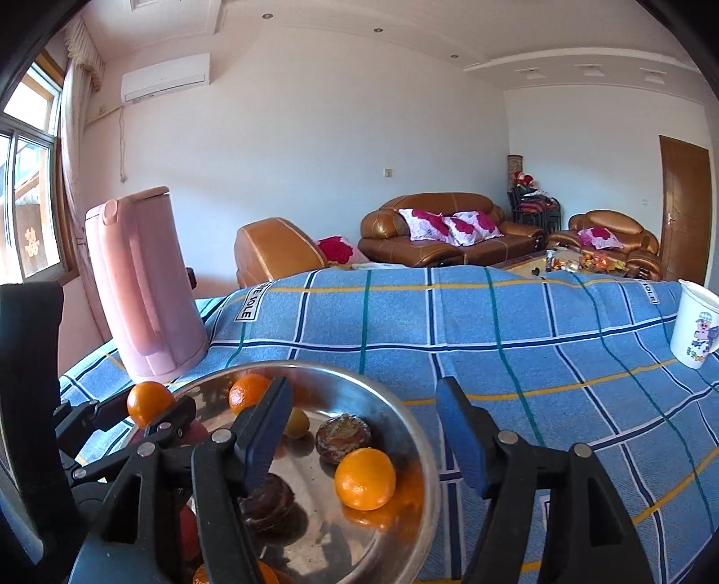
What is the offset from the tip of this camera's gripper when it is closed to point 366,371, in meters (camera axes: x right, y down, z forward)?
(0.002, 0.026, 0.145)

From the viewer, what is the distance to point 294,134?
2.038 metres

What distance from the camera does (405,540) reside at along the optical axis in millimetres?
101

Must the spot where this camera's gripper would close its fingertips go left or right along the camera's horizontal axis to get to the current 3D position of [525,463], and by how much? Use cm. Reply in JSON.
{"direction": "right", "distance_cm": 4.7}

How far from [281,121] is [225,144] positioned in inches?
20.72

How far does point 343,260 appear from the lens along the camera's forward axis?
1.872m

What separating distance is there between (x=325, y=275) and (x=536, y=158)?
4.496 meters

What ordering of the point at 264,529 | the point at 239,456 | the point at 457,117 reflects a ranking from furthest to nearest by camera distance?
the point at 457,117
the point at 264,529
the point at 239,456

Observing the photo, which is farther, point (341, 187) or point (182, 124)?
point (341, 187)

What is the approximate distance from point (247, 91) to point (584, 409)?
2.742 m

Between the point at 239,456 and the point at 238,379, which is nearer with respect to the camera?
the point at 239,456

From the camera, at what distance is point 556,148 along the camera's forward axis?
9.167 ft

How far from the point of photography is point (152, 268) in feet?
0.756

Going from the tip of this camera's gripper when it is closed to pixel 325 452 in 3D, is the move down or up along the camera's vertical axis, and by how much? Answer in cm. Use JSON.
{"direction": "down", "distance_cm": 6.1}

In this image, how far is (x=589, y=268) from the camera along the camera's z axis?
53.71 inches

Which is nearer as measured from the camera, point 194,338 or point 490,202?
point 194,338

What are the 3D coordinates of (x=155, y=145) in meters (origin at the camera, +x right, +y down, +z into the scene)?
(-1.669, -1.318, 1.447)

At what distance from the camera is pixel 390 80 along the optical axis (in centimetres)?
224.6

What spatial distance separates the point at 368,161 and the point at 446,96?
1640mm

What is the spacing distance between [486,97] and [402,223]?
2.936 m

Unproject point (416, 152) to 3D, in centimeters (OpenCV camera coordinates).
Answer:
(60.5, -175.5, 269.1)

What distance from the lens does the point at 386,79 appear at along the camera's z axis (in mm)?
2221

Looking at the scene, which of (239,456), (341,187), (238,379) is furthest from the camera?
(341,187)

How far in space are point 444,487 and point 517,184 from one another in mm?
4198

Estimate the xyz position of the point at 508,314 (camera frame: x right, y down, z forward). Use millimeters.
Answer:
(171, 6, 293)

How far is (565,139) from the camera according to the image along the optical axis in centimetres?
259.2

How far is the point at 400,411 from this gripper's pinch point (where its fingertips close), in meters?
0.060
